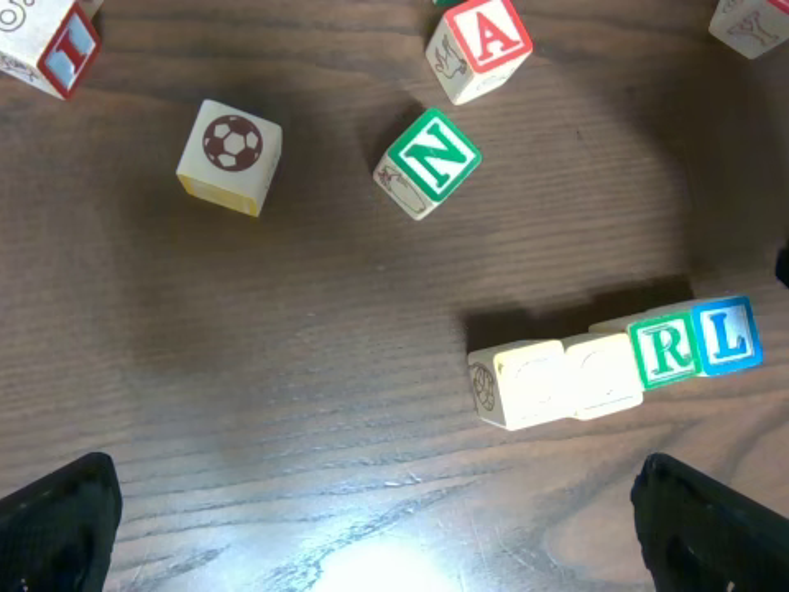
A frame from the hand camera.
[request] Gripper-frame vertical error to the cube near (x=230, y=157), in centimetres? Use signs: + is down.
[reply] -3.3
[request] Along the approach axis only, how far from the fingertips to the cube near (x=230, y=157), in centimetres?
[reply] 12.5
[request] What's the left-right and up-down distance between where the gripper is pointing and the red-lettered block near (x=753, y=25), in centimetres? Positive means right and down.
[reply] [18.5, -7.7]
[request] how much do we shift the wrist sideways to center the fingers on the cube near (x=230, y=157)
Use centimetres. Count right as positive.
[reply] -5.1
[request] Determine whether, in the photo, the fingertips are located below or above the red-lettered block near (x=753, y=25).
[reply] below
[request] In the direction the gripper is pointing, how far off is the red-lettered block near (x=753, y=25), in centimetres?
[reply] 21.8
